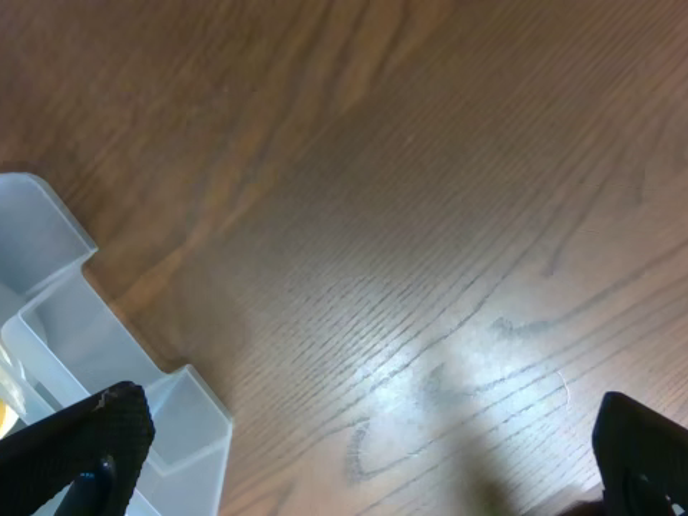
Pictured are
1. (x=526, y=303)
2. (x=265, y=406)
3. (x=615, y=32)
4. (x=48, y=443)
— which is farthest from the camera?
(x=265, y=406)

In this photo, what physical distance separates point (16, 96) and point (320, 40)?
18.8cm

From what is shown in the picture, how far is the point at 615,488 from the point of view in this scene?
85mm

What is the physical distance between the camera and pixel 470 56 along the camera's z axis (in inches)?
10.80

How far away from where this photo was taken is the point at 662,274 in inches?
12.40

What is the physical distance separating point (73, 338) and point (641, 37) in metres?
0.42

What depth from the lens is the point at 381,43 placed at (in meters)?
0.27

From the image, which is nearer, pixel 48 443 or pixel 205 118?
pixel 48 443

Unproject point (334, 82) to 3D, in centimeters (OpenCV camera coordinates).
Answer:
(-0.5, -10.6, 28.1)

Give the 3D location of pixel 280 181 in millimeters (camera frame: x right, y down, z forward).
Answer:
(-40, -49, 301)

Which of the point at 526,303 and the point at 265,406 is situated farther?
the point at 265,406

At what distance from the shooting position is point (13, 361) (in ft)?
0.65

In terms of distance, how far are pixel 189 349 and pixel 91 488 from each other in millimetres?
265

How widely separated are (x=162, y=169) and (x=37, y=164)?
0.258 feet

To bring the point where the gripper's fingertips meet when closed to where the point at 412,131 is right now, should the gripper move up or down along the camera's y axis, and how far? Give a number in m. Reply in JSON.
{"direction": "up", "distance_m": 0.114}

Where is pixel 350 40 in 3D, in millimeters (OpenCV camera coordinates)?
(4, -128, 274)

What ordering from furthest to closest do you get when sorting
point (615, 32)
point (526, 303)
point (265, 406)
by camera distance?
point (265, 406)
point (526, 303)
point (615, 32)

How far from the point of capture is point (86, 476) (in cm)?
8.4

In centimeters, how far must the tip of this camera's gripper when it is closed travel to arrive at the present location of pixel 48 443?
5.4

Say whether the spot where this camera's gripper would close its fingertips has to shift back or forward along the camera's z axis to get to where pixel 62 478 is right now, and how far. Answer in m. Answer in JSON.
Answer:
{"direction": "back", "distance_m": 0.022}

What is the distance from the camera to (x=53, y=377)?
215mm

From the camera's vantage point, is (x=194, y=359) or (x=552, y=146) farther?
(x=194, y=359)

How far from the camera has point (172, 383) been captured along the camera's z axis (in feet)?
1.12

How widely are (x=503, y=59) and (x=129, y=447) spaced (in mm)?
277

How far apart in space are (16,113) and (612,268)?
40.0cm

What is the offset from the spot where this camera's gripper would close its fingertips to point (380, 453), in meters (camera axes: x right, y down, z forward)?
(0.025, 0.120, 0.272)

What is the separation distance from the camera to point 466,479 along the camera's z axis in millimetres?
374
